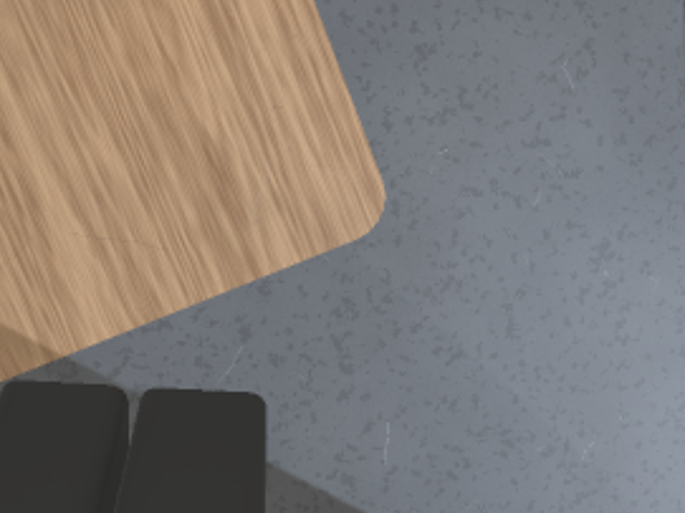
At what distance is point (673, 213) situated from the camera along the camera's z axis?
0.25 meters

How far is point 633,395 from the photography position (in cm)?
26.0

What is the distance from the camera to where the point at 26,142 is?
224 millimetres

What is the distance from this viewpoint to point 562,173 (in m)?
0.24

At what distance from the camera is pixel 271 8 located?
225 millimetres

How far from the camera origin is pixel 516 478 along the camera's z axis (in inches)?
10.28
